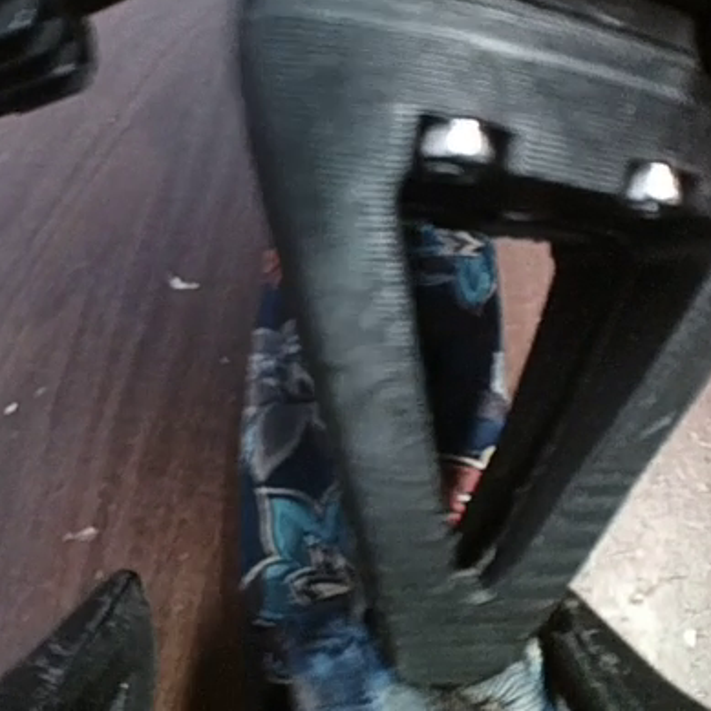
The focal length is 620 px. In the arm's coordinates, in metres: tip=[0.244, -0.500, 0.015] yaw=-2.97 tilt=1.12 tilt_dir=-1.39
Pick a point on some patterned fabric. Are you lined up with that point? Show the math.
Patterned fabric: at (317, 647)
Going straight down, the gripper lands at: (336, 609)
Gap right in the image ≈ -0.003 m
Gap up in the image ≈ -0.009 m
Image right, in the arm's axes = (cos(yaw), sin(yaw)) = (cos(-2.97), sin(-2.97)) = (-0.985, -0.171)
Image up, in the arm's axes = (-sin(yaw), cos(yaw)) = (0.171, -0.985)
Move = gap right · image right + gap up · image up = -0.003 · (-0.985, -0.171) + (-0.009) · (0.171, -0.985) = (0.001, 0.009) m
New position = tip + move = (0.244, -0.500) + (0.001, 0.009) = (0.245, -0.491) m
Length of the move = √(0.001² + 0.009²) = 0.009 m
Lined up (within 0.02 m)? 0.009 < 0.02, so yes
